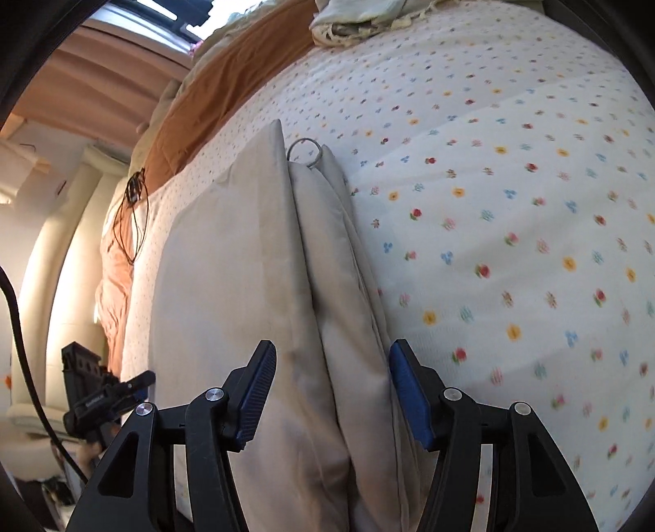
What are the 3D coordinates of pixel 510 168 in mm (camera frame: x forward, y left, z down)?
(109, -105, -67)

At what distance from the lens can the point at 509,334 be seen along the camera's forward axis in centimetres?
9.3

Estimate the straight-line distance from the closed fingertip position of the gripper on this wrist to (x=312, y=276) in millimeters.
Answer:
41

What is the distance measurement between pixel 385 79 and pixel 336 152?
0.114 meters

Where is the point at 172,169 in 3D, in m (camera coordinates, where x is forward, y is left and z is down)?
(0.631, 0.508, -0.361)

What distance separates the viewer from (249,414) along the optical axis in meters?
0.073

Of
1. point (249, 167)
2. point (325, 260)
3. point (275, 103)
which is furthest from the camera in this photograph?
point (275, 103)

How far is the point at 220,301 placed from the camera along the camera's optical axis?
0.623 ft

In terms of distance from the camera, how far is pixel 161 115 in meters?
0.828

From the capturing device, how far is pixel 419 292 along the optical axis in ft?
0.418

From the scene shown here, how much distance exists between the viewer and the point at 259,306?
0.492 ft

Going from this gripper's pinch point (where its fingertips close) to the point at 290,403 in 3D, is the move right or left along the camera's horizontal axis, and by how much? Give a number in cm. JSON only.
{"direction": "left", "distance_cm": 2.1}

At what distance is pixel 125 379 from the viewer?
0.488m

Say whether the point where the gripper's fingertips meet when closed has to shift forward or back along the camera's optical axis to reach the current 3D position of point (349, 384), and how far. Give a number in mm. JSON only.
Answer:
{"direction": "back", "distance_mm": 28}

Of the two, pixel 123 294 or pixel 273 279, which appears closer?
pixel 273 279

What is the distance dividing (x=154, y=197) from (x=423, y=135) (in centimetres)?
85.7

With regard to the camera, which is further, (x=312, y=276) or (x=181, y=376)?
(x=181, y=376)

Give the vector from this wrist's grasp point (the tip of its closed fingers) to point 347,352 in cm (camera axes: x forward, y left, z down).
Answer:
(-2.2, -0.6, -0.6)

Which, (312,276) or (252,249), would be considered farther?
(252,249)

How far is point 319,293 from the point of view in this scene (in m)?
0.124

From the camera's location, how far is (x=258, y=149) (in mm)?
195

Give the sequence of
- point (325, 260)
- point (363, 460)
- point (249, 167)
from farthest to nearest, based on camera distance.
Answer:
point (249, 167) → point (325, 260) → point (363, 460)

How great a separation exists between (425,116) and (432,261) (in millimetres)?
124

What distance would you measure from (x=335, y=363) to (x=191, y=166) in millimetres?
700

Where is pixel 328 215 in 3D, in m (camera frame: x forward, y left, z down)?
(0.139, 0.001, -0.037)

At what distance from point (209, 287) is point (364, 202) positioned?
0.499 ft

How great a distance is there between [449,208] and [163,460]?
0.172 m
